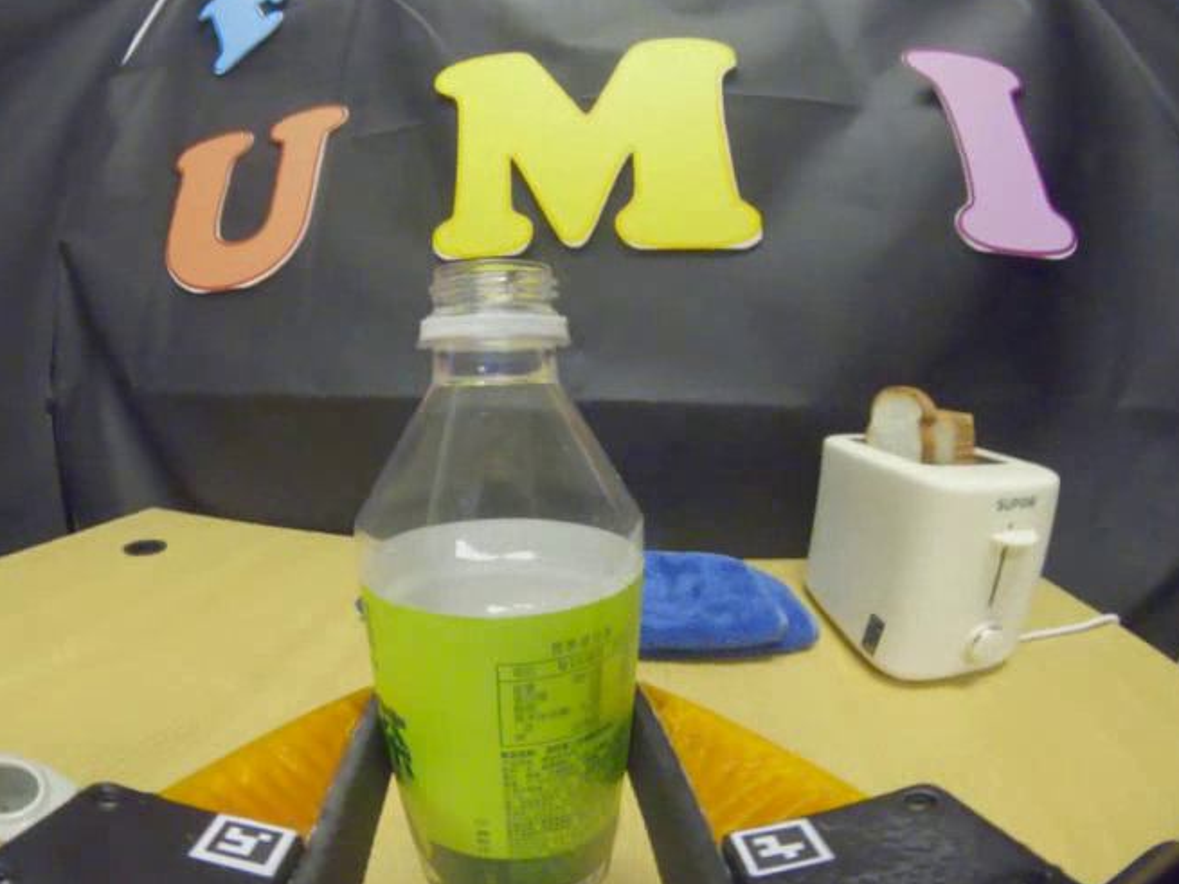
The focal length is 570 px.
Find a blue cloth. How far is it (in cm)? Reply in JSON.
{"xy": [717, 609], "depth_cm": 40.0}
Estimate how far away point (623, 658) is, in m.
0.103
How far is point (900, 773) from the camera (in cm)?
21.0
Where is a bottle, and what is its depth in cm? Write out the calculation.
Position in the image: (501, 519)
Opposite edges: (362, 587), (639, 587)
Size in the image = 639 - 362 = 277 px
Real size ≈ 5.1 cm
Distance from the camera = focal length * real size / size in the image = 570 * 5.1 / 277 = 10.5 cm
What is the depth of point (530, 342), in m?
0.108
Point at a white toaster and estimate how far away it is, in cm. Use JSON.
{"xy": [933, 528], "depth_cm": 28.0}
